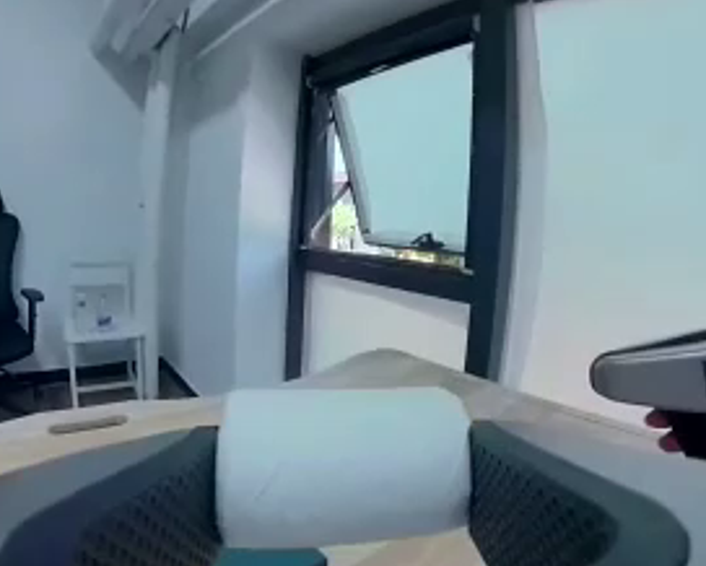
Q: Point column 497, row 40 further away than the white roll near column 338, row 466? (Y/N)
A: Y
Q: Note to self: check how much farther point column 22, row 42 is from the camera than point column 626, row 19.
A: 768 mm
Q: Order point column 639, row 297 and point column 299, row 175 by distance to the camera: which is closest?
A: point column 639, row 297
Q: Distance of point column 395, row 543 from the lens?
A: 363 mm
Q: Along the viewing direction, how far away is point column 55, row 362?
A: 1989 mm
